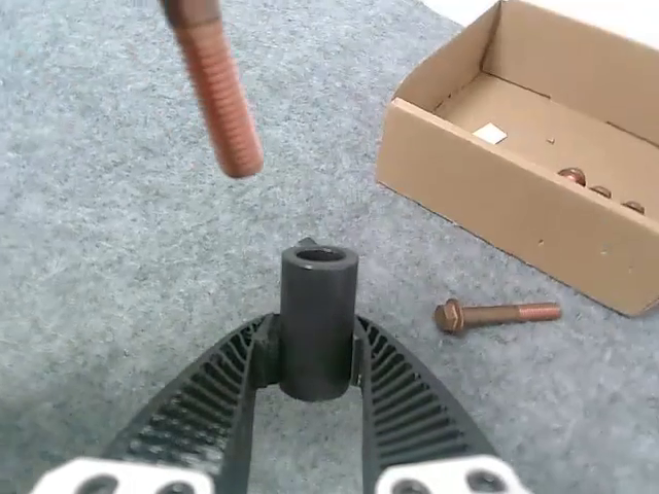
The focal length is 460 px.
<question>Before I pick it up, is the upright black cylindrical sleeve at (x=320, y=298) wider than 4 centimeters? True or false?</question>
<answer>false</answer>
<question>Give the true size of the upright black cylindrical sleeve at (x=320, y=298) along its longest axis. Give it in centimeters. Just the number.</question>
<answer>4.2</answer>
